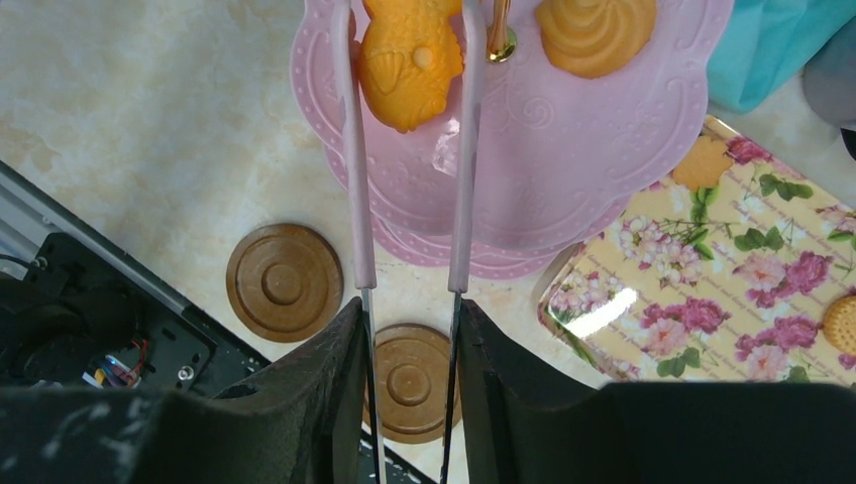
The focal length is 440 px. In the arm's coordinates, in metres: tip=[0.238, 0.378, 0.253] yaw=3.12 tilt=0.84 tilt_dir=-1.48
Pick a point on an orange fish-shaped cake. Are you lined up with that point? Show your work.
Orange fish-shaped cake: at (408, 65)
Spot straight below the gripper: (452, 261)
Gap right in the picture ≈ -0.001 m
Gap up in the picture ≈ 0.074 m
Picture right, in the arm's axes = (cos(yaw), sin(yaw)) = (cos(3.12), sin(3.12)) = (-1.000, 0.022)
Picture up, in the arm's axes = (-sin(yaw), cos(yaw)) = (-0.022, -1.000)
Move = gap right · picture right + gap up · picture up = -0.001 · (-1.000, 0.022) + 0.074 · (-0.022, -1.000) = (-0.001, -0.074) m
Goal = tip + move = (0.238, 0.378) + (-0.001, -0.074) = (0.237, 0.304) m
Length of the move = √((-0.001)² + (-0.074)²) = 0.074 m
Lined up (within 0.02 m)? 0.074 ≥ 0.02, so no
